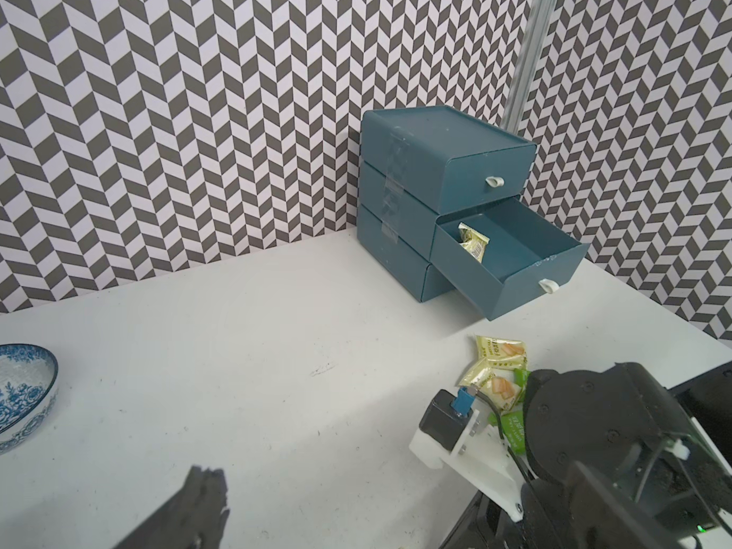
In this photo, would you say the top drawer seen at (462, 164) is down or up from the yellow packet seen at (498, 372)?
A) down B) up
Answer: B)
Is the yellow packet left or right of the fingertips from this viewpoint?
A) left B) right
Answer: B)
In which horizontal direction in the image should the gripper be moved to increase its clearance from the top drawer seen at (462, 164)?
A) right B) left
Answer: B)
